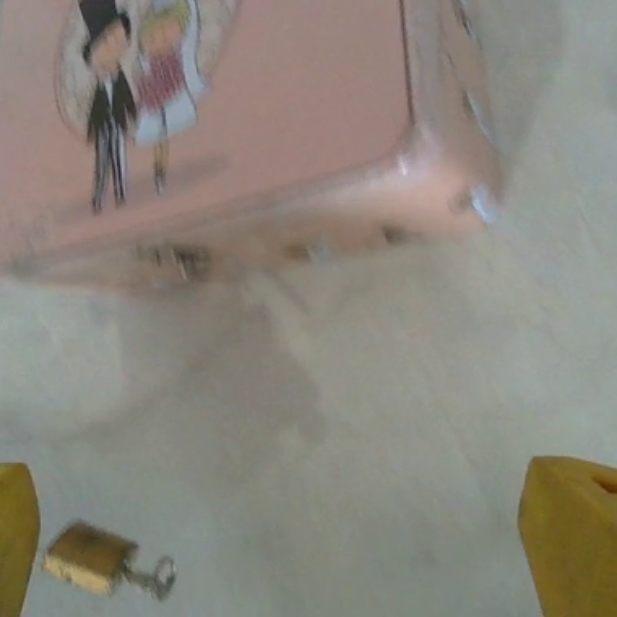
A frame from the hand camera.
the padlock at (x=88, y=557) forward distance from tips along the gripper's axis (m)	0.083
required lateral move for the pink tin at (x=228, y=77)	left
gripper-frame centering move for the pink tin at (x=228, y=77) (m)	0.017 left, 0.026 up
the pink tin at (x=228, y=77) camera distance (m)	0.243
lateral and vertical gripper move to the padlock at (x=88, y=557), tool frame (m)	0.064 left, 0.118 down
